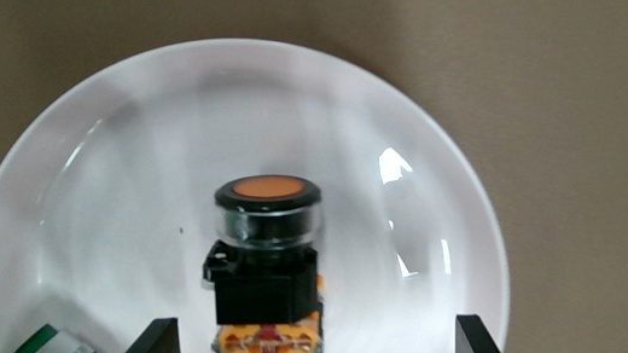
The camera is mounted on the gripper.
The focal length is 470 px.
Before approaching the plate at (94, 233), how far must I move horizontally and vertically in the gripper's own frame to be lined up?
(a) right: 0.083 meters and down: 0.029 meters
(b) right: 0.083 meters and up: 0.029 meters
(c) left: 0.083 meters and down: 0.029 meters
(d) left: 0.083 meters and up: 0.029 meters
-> (d)
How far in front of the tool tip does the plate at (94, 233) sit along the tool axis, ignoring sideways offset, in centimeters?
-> 1.2 centimeters
